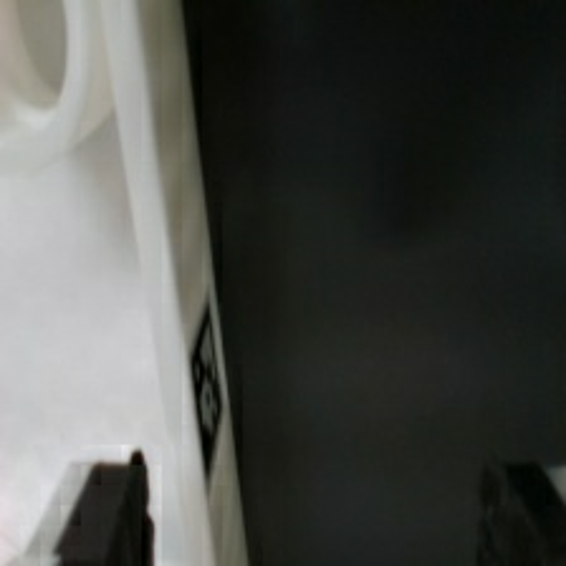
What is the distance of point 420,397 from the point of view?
0.125 m

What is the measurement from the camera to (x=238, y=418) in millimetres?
125

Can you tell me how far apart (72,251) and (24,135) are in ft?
0.066

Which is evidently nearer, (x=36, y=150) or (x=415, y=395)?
(x=36, y=150)

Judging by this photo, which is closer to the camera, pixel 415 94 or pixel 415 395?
pixel 415 94

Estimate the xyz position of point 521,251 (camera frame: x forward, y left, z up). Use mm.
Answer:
(114, -67, 4)

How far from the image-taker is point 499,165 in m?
0.108

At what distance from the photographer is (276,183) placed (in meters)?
0.109

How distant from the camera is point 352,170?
0.108m

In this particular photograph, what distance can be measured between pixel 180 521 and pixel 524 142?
0.122 meters

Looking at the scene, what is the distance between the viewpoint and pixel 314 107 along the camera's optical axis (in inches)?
4.09

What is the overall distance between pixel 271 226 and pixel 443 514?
0.265 feet

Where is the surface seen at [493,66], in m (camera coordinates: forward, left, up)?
(0.102, -0.053, 0.030)

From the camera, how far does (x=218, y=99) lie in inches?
4.06

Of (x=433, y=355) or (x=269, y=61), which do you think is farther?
(x=433, y=355)

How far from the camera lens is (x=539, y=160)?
0.355 ft

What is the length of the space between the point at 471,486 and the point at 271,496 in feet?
0.216

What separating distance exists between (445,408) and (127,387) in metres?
0.098

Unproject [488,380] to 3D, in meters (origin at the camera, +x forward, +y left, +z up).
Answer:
(0.123, -0.062, -0.018)

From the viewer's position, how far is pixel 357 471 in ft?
0.429

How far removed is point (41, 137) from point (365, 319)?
0.091m
